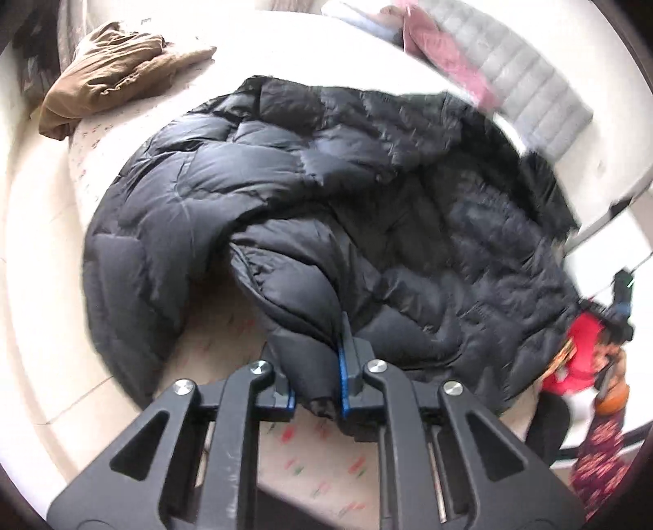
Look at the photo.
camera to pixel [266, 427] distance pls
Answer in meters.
0.148 meters

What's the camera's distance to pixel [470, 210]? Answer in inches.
8.2 inches

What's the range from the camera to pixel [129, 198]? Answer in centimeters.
12.8 centimeters

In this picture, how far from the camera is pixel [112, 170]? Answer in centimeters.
19.2 centimeters

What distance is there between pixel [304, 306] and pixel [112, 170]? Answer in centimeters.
26.9 centimeters

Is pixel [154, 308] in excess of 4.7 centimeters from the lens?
Yep

